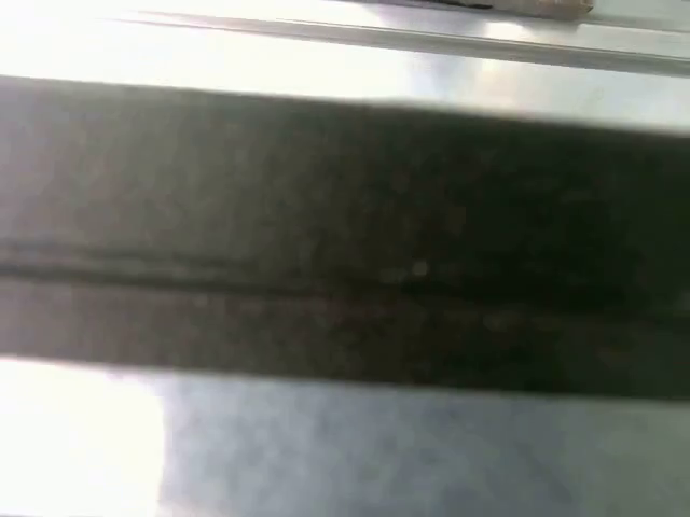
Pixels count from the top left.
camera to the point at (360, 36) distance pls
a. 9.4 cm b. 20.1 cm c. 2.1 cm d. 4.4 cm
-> b.
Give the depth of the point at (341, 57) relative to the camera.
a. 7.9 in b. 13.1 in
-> a.
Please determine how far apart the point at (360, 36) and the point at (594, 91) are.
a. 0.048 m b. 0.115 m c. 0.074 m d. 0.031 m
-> b.
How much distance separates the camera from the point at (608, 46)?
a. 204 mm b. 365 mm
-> a.
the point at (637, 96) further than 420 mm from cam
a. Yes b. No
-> b.
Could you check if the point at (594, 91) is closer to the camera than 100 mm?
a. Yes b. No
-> b.
